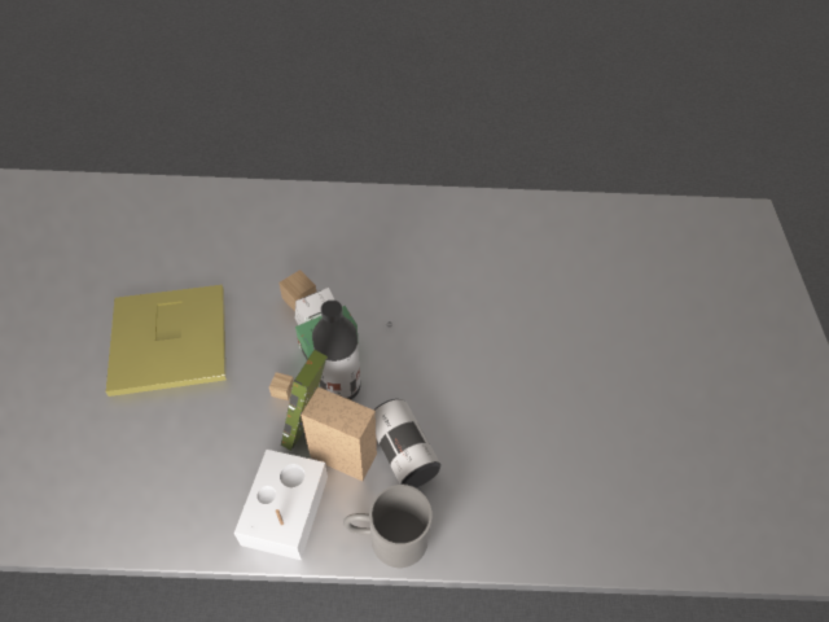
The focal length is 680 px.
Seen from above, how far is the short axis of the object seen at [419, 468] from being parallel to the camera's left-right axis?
29°
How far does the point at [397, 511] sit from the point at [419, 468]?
7.8 cm
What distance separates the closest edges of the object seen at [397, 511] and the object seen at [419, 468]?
2.4 cm
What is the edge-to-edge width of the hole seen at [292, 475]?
3.5 cm
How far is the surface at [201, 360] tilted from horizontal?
0°
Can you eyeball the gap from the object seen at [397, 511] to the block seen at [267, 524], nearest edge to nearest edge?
5.0 cm
